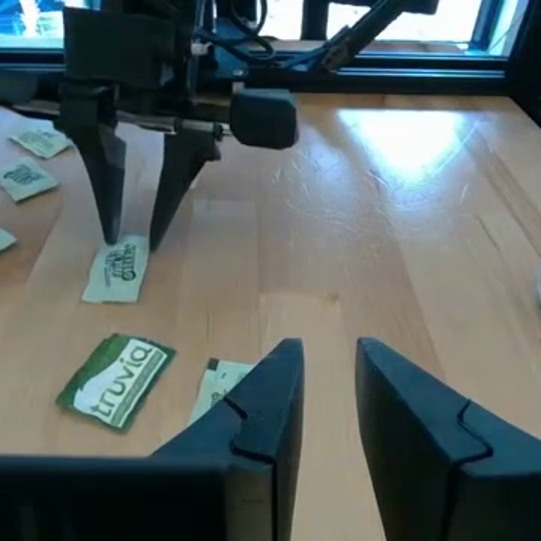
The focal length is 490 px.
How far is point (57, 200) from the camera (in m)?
0.355
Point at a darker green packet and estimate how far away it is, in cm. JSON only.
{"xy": [114, 379], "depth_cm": 23.6}
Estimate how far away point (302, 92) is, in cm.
51.8
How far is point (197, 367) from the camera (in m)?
0.247
